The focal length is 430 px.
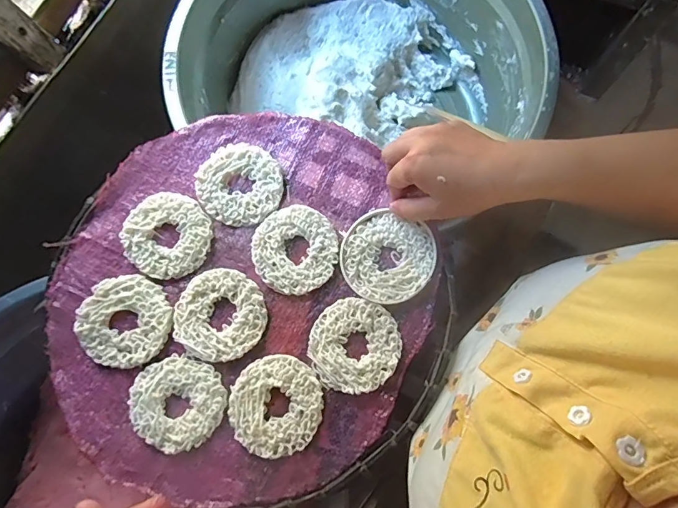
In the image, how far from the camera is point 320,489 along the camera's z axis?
360 millimetres

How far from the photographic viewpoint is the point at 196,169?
433mm

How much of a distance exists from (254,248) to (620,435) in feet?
1.021

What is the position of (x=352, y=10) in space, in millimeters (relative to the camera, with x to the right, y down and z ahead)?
(19, -336, 598)

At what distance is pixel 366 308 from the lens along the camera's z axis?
0.387m

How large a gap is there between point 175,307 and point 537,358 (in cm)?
30.2

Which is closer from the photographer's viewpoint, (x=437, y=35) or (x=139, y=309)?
(x=139, y=309)

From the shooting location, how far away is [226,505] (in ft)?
1.177

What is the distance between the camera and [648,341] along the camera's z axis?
0.218 m

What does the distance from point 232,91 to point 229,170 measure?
0.212m

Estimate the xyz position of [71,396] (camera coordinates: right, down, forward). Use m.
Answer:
(-0.229, 0.123, 0.389)

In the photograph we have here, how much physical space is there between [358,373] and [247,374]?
0.097m

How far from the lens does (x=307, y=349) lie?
386 millimetres

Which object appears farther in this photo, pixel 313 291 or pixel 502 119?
pixel 502 119

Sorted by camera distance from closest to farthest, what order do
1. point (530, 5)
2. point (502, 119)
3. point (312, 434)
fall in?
point (312, 434) → point (530, 5) → point (502, 119)

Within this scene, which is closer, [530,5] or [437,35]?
[530,5]

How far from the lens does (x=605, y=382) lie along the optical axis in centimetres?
23.5

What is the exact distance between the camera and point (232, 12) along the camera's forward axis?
1.787 feet

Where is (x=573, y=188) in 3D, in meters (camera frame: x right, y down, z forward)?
(0.178, -0.049, 0.318)

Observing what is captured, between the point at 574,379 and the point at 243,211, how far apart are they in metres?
0.308

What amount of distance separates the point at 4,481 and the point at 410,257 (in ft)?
1.668

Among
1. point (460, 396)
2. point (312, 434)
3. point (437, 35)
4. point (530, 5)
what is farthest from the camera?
point (437, 35)

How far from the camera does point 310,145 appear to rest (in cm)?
42.8
